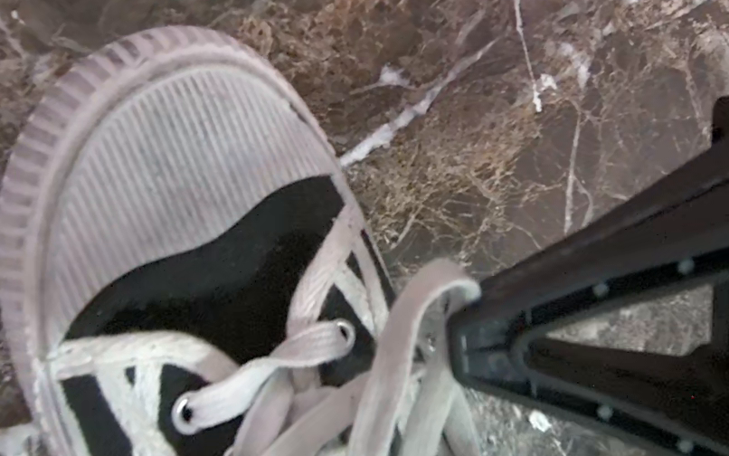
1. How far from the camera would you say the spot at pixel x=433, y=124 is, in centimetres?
Around 21.7 cm
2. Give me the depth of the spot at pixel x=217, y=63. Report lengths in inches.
Around 5.5 in
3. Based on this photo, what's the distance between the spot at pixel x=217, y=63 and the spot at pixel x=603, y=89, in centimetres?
Around 17.7 cm
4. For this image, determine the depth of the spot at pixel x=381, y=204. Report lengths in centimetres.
Around 20.9 cm
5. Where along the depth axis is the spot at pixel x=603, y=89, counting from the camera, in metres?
Around 0.255 m
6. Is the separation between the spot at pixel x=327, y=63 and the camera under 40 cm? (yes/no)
Yes
